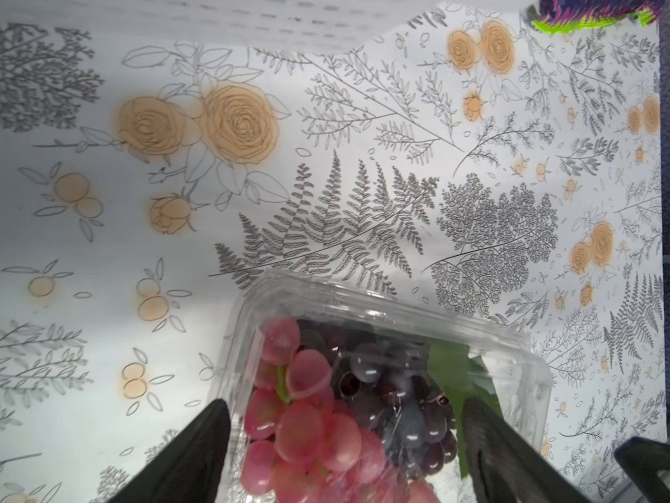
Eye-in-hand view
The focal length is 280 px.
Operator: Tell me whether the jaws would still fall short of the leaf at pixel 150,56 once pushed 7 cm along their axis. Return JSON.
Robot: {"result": true}
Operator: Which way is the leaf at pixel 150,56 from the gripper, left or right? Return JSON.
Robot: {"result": "left"}
